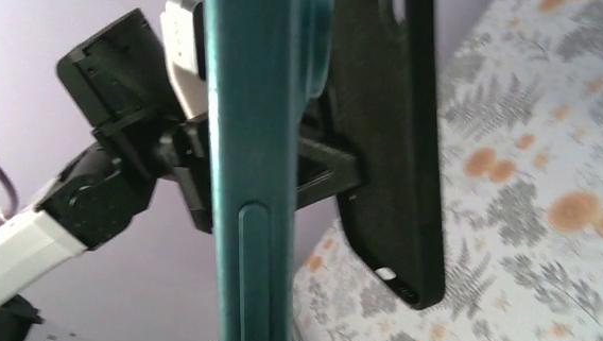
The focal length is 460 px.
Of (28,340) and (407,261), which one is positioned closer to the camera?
(407,261)

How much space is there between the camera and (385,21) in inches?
6.46

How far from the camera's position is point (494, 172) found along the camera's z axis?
0.539 meters

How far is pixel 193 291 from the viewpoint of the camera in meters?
0.811

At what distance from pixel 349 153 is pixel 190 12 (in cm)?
10.2

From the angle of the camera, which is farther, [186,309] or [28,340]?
[186,309]

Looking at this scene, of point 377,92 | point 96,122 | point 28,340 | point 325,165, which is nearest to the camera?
point 377,92

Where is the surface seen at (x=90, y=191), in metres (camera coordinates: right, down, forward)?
(-0.156, 0.015, 0.321)

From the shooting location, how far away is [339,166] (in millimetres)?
218

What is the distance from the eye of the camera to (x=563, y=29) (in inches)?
22.90

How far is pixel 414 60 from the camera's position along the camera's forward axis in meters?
0.148

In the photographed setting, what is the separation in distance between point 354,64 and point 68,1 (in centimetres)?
59.4

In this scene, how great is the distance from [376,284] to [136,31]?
438 mm

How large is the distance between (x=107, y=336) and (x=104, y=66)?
0.672 meters

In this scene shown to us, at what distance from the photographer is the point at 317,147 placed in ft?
0.720

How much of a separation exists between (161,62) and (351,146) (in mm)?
152

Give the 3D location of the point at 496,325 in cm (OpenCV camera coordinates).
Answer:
(17.8, 14.3, 42.8)

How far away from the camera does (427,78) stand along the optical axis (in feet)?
0.491

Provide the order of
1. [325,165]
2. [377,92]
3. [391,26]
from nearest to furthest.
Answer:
[391,26] < [377,92] < [325,165]

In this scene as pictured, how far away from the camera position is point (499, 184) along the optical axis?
523 mm

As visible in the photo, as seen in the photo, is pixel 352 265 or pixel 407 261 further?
pixel 352 265

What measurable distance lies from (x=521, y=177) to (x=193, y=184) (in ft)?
1.267

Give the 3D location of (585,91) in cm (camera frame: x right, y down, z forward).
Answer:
(28.6, -7.8, 50.1)
